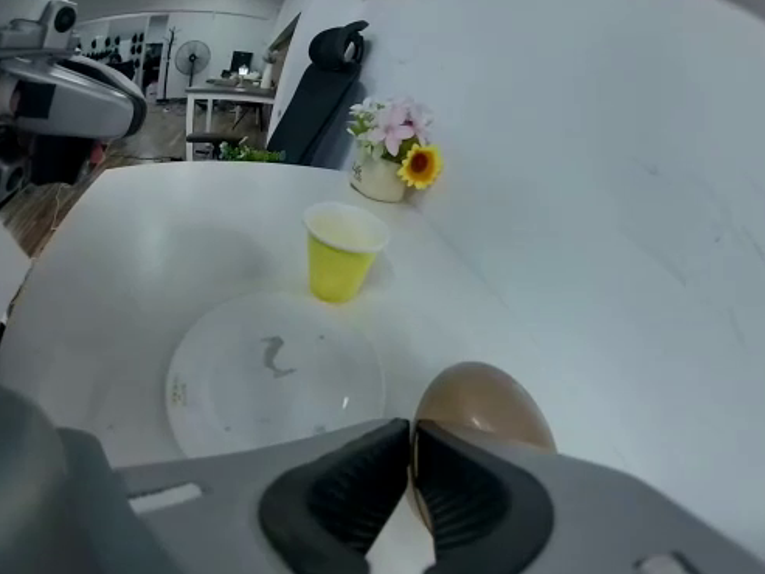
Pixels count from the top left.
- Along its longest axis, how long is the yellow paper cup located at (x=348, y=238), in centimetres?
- 8.9 centimetres.
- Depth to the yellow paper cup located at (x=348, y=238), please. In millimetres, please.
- 204 millimetres.
